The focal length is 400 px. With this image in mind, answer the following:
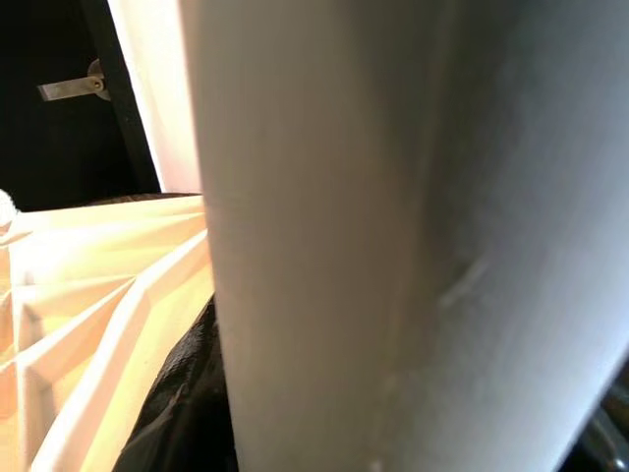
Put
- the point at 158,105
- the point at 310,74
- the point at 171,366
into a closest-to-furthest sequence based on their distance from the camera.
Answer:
the point at 310,74 → the point at 171,366 → the point at 158,105

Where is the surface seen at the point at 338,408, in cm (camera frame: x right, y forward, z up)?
(0.4, 6.1, -2.8)

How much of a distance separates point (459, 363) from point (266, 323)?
0.028 meters

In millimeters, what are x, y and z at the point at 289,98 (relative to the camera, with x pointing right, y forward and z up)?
(-3, 47, 16)

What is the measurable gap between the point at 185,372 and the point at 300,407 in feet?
0.065

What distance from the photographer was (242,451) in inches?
2.60

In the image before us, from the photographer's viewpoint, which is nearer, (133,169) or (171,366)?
(171,366)

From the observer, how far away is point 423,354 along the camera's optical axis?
0.176 feet

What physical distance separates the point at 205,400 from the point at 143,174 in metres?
0.684

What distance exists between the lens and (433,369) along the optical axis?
54 millimetres

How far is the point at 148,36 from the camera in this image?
571 millimetres

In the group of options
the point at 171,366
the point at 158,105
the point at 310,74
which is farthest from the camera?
the point at 158,105

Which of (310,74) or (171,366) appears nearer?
(310,74)

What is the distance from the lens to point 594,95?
42mm

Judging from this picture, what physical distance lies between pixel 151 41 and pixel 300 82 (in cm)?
63.5

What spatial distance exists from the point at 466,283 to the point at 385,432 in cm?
2.8

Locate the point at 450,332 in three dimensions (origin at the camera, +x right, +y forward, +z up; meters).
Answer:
(0.018, 0.052, -0.014)

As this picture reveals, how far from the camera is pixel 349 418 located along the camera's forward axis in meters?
0.061

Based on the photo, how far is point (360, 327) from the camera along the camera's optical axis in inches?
2.15

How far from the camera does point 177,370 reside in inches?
2.60

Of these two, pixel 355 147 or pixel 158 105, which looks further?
pixel 158 105

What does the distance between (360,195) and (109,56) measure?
68.8 cm

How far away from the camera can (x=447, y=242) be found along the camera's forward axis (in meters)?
0.048
